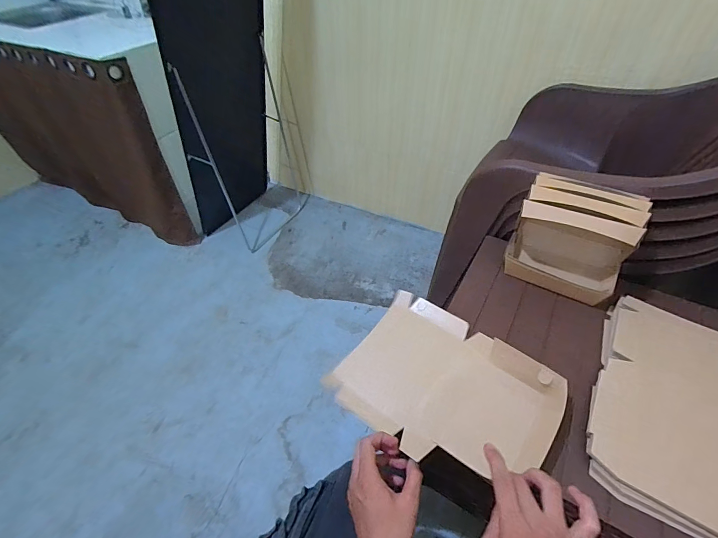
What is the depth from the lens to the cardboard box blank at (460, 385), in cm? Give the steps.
Edge pixels: (348, 354), (542, 465)
Actual size across the view ≈ 33.7 cm
Apparent size = √((542 − 348)² + (465 − 354)²) = 224 px
Focal length ≈ 350 px
Depth = focal length × actual size ÷ apparent size = 350 × 33.7 ÷ 224 = 52.7 cm
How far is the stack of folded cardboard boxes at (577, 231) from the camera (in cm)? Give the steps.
Edge pixels: (521, 203), (639, 245)
Actual size across the view ≈ 22.8 cm
Apparent size = √((639 − 521)² + (245 − 203)²) = 125 px
Depth = focal length × actual size ÷ apparent size = 350 × 22.8 ÷ 125 = 63.8 cm
